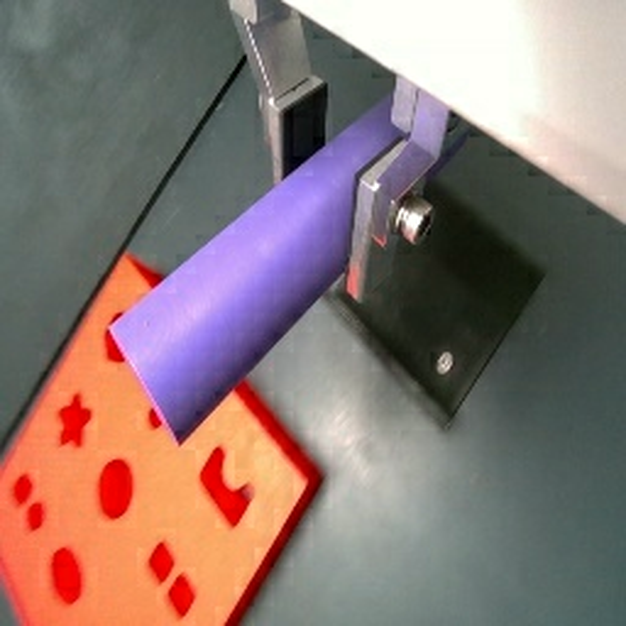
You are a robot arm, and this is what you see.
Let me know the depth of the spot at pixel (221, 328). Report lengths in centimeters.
About 11.8 centimeters.
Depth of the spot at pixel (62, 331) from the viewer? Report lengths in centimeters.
About 41.2 centimeters.
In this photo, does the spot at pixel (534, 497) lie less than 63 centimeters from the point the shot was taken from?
Yep.
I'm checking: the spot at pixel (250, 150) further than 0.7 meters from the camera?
Nope.
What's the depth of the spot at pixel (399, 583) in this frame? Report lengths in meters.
About 0.283 meters.
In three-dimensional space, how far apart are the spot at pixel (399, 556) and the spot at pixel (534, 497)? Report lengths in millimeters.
About 100 millimeters.
